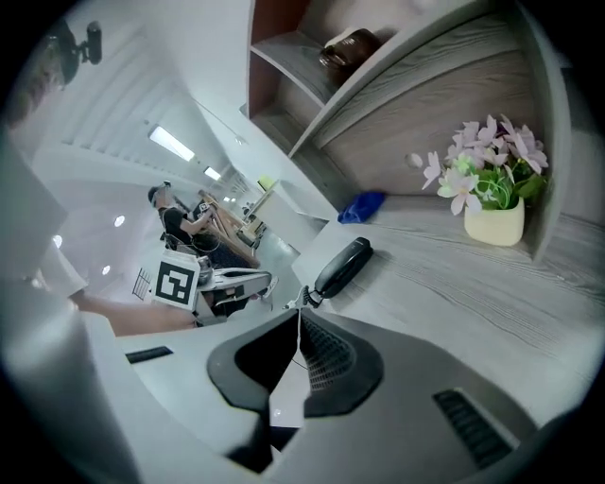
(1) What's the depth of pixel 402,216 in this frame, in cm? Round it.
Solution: It's 37 cm away.
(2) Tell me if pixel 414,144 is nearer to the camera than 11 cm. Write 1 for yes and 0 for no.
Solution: 0
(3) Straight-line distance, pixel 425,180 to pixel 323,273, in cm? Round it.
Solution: I get 38 cm.
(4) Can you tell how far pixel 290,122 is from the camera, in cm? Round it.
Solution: Roughly 46 cm from the viewpoint.
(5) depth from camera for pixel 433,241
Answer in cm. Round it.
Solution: Estimated at 25 cm.
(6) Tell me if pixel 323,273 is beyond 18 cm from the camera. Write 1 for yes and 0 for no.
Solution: 1
